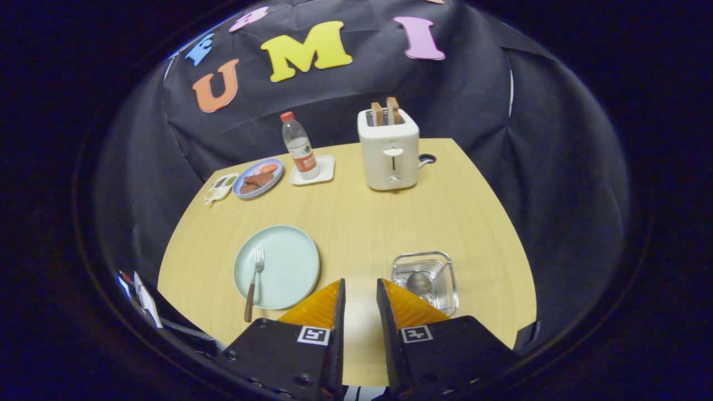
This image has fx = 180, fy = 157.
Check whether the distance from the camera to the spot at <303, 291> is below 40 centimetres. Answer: yes
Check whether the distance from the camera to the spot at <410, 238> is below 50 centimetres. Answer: yes
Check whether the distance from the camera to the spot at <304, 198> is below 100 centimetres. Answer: yes
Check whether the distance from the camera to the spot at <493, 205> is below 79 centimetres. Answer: yes
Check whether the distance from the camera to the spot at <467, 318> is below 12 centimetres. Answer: yes
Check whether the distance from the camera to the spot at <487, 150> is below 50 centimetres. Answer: no
